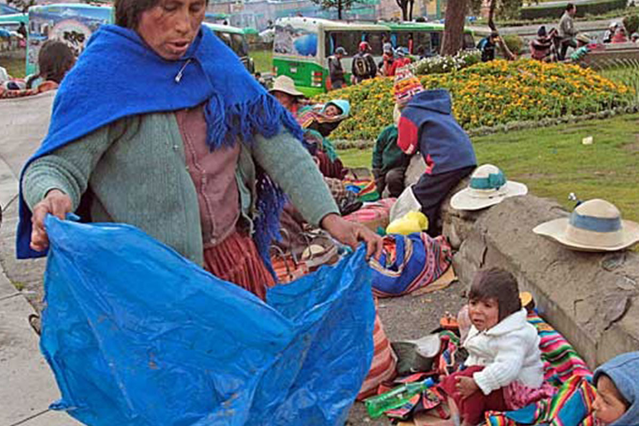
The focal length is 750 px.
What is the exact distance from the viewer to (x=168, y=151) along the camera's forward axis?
2159mm

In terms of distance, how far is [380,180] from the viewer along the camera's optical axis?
22.5 ft

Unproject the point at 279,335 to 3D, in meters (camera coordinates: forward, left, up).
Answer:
(1.85, 0.10, -0.30)

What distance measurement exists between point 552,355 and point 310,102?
347 inches

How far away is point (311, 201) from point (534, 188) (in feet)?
13.9

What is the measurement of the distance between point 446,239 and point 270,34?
3597 cm

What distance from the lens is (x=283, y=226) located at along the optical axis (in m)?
5.38

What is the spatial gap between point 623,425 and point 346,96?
1077cm

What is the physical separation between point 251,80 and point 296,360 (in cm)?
88

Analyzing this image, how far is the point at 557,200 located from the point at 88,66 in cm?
429

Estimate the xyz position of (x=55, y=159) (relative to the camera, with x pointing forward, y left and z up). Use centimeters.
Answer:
(207, 73, 14)

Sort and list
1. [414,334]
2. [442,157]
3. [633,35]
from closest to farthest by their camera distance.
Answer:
[414,334], [442,157], [633,35]

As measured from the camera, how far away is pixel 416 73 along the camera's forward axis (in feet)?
39.9

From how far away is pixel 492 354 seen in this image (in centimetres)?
313

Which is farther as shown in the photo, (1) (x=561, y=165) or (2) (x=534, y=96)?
(2) (x=534, y=96)

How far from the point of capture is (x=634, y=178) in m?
6.41

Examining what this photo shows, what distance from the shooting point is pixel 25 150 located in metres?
5.34

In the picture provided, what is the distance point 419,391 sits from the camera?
3.43 metres

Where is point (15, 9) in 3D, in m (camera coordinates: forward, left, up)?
(45.65, 18.15, 12.12)

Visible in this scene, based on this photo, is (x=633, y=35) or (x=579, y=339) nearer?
(x=579, y=339)

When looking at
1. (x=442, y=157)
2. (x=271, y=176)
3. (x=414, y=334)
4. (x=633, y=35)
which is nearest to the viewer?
(x=271, y=176)

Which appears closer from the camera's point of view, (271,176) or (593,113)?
(271,176)

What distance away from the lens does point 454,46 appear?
44.3 ft
